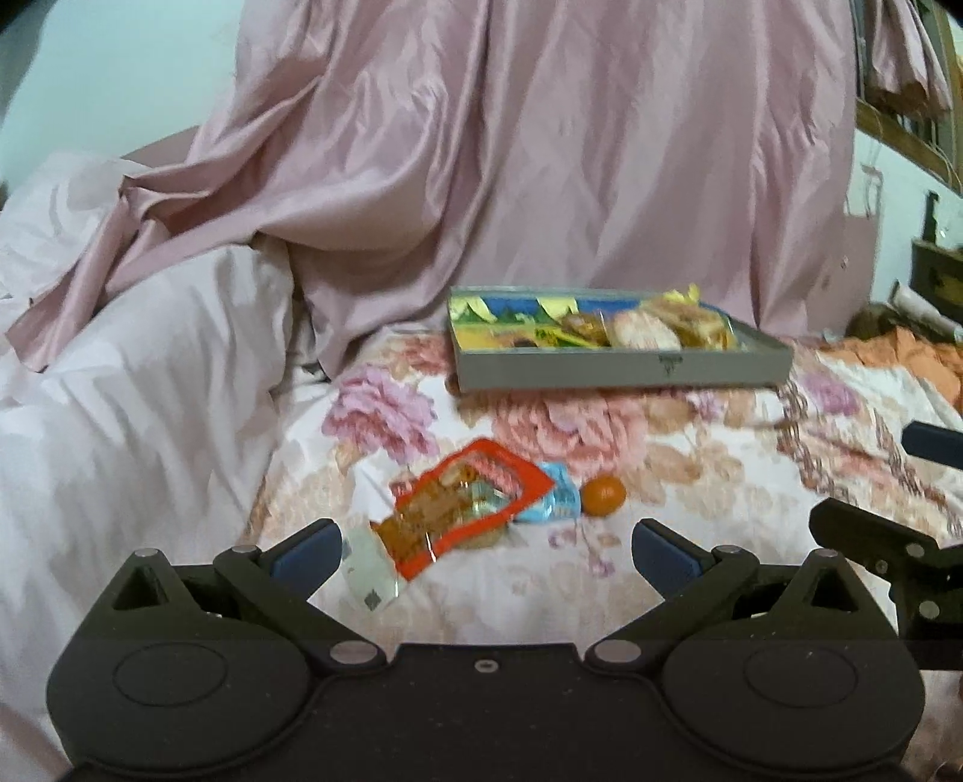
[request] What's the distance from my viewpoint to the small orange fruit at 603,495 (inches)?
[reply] around 13.2 in
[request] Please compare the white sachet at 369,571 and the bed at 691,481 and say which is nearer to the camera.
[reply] the white sachet
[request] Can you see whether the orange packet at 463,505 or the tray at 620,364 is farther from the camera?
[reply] the tray
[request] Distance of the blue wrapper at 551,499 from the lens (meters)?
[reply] around 0.335 m
